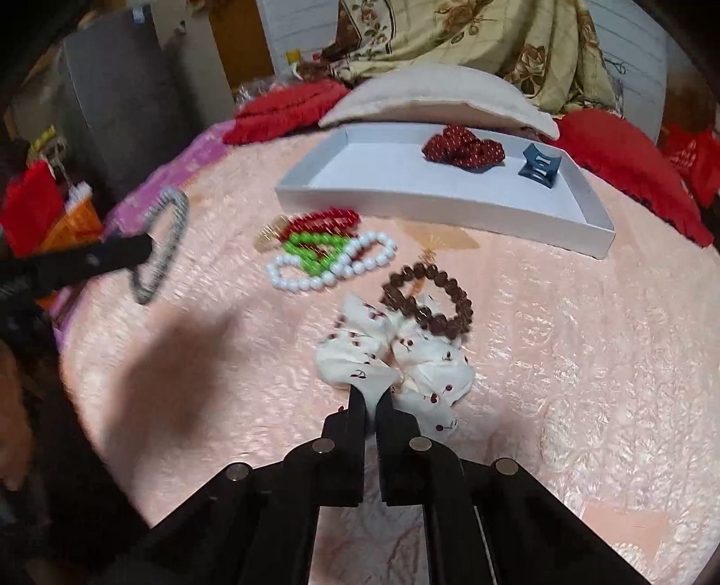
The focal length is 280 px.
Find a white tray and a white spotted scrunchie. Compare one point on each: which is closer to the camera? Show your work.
White tray: pixel (371, 169), depth ≈ 30.7 cm
White spotted scrunchie: pixel (431, 376), depth ≈ 13.5 cm
Depths: 13.5 < 30.7
Closer to the camera: white spotted scrunchie
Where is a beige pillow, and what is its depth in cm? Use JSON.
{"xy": [433, 92], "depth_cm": 33.2}
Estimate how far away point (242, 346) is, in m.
0.183
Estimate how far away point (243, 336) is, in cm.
18.8
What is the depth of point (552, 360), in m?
0.144
